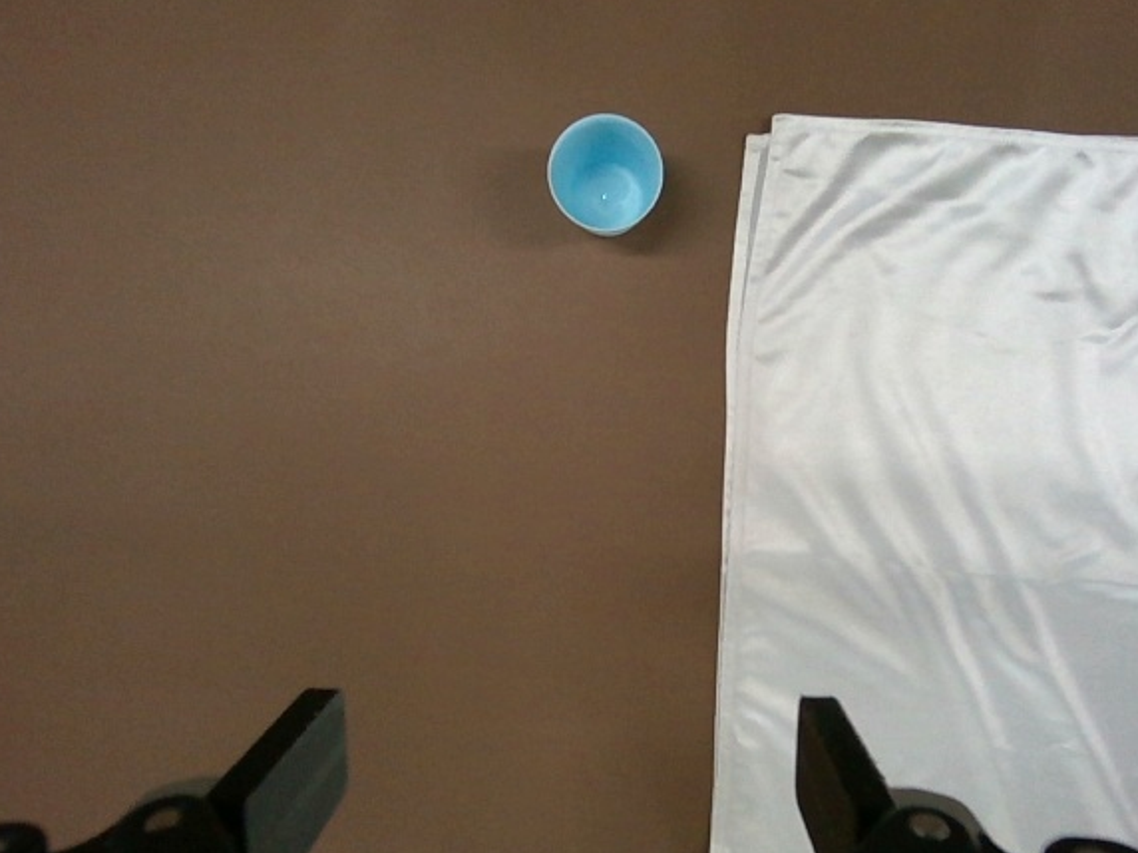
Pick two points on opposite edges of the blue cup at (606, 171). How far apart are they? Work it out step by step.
True size ~ 8.7 cm
Opposite edges: (564, 214), (647, 131)
Size in the image = sqrt((647 - 564)**2 + (214 - 131)**2) = 117 px
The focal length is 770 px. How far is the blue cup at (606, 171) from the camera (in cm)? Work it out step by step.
Depth = focal length * true size / size in the image = 770 * 8.7 / 117 = 57.3 cm
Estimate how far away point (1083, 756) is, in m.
0.631
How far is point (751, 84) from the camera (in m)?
0.587
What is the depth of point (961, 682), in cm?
62.6
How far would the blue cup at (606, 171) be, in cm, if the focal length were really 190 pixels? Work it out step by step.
Depth = focal length * true size / size in the image = 190 * 8.7 / 117 = 14.1 cm
